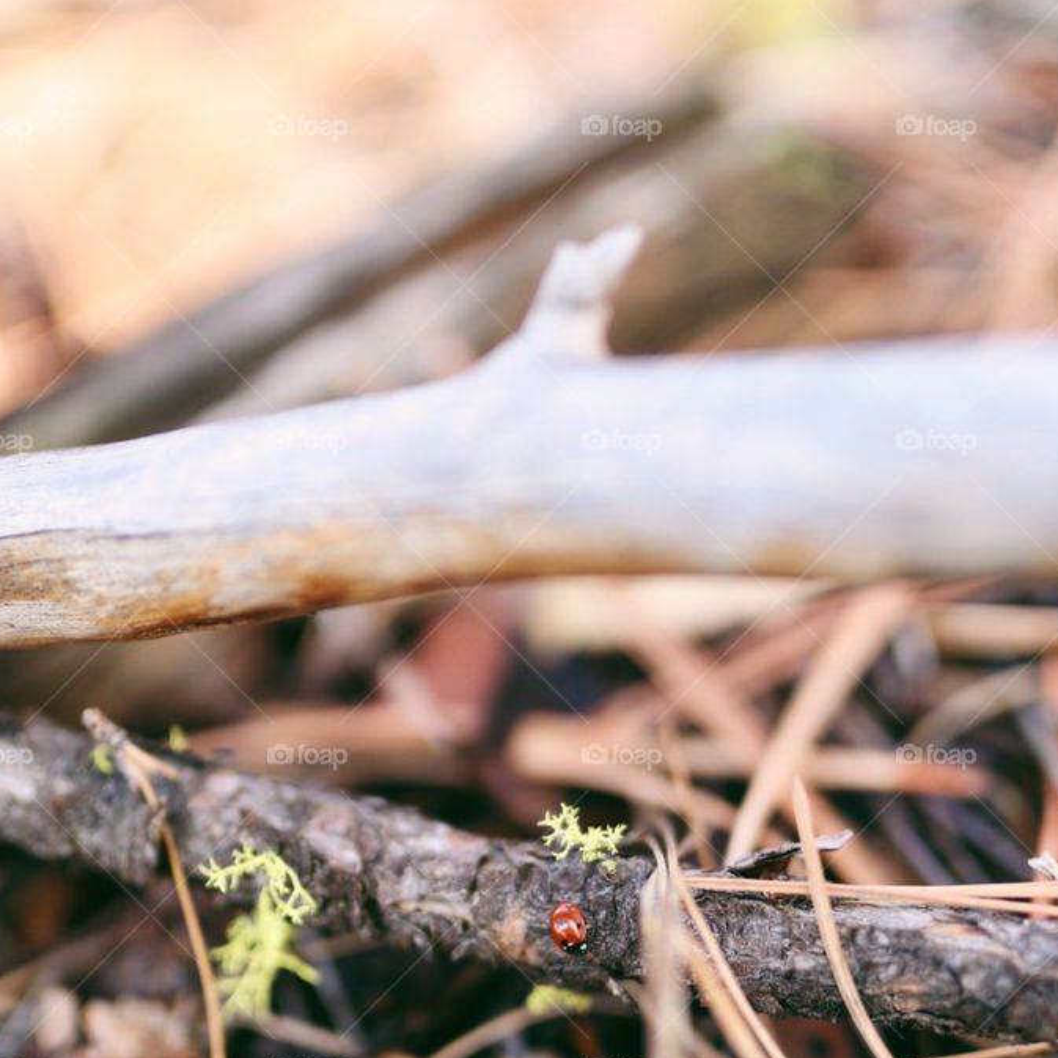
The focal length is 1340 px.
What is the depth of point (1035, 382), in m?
0.136
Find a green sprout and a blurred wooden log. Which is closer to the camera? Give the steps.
Green sprout: at (260, 928), depth ≈ 18.4 cm
Blurred wooden log: at (670, 290), depth ≈ 29.7 cm
Comparison: 18.4 < 29.7
Answer: green sprout
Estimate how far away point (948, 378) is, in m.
0.141
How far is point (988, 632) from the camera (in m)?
0.241
